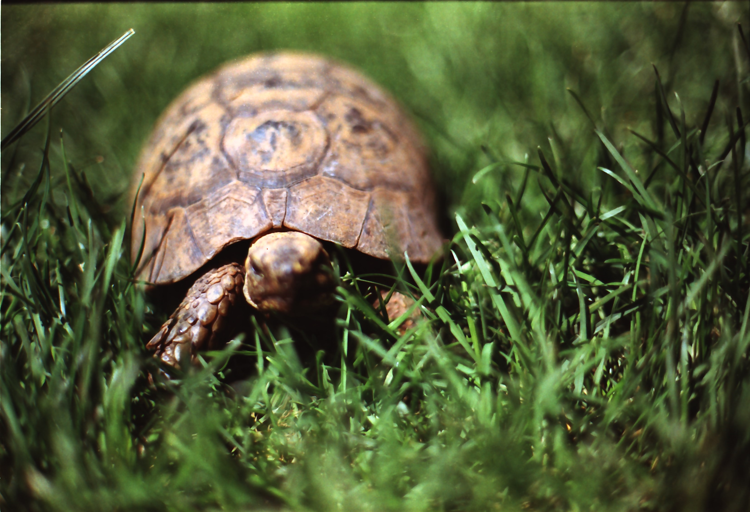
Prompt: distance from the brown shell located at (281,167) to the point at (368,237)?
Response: Somewhere around 4.7 cm.

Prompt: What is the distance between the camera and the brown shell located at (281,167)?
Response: The depth is 22.8 cm.

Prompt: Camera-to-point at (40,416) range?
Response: 16.8 cm or so.

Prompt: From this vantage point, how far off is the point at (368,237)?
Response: The point at (368,237) sits about 22.2 cm away.

